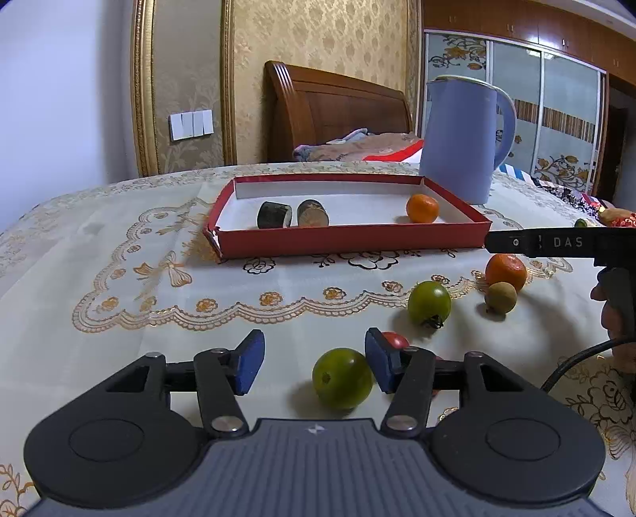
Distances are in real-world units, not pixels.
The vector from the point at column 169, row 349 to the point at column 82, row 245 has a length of 26.8 centimeters.
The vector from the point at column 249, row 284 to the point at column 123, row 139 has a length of 88.0 centimeters.
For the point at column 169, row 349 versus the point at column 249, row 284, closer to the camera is the point at column 169, row 349.
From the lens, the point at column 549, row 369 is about 16.7 centimeters away.
